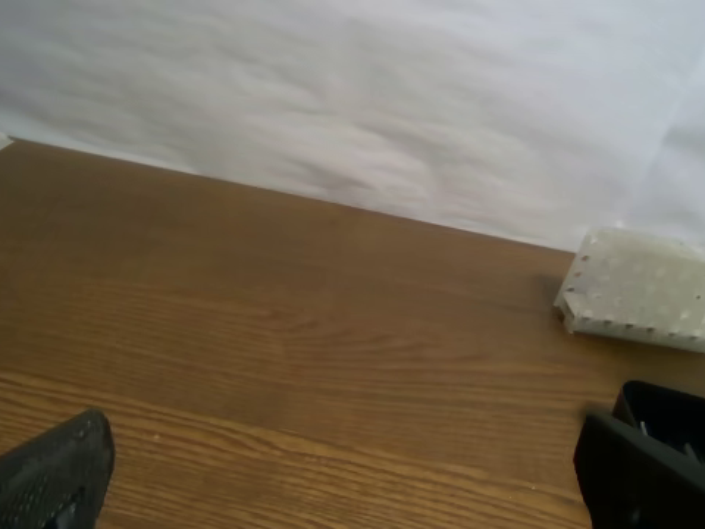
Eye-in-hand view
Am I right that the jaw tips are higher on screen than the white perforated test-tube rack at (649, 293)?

No.

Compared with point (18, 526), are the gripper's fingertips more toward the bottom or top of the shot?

Top.

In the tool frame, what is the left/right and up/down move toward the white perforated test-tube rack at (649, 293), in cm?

Right by 26.7 centimeters; down by 14.6 centimeters.

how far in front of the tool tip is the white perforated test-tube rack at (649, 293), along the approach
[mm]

330 millimeters.

